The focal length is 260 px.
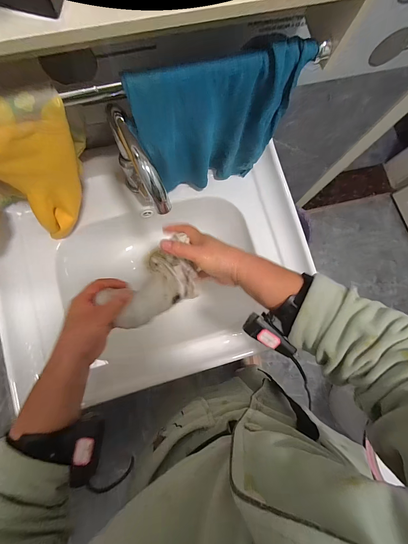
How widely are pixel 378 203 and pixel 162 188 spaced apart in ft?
4.792

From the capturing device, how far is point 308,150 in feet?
2.571

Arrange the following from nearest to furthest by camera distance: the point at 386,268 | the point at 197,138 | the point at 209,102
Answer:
the point at 209,102 → the point at 197,138 → the point at 386,268

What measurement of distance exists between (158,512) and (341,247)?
4.923ft

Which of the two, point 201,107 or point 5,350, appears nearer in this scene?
point 201,107

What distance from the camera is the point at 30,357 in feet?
1.612

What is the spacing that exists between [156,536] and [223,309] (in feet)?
1.493

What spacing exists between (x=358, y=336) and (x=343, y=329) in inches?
0.62

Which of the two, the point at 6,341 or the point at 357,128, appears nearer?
the point at 6,341

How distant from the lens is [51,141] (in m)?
0.336

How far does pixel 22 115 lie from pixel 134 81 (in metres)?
0.134

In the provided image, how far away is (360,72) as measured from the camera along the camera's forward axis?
1.633 ft

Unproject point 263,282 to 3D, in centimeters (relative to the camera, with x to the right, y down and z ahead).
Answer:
(7.6, 1.3, 33.0)

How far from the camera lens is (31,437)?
28.6cm

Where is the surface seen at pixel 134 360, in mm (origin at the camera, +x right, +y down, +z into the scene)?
(-152, 192, 560)

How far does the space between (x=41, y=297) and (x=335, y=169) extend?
0.990 m

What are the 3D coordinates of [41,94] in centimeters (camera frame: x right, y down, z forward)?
(-18.1, -19.9, 28.8)

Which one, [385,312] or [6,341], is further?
[6,341]

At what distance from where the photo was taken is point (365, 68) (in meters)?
0.489

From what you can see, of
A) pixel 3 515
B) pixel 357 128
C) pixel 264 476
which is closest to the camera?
pixel 264 476

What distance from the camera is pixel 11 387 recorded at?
459 millimetres

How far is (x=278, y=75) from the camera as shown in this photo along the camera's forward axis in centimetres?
32.7

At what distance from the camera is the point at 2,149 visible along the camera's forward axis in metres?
0.315
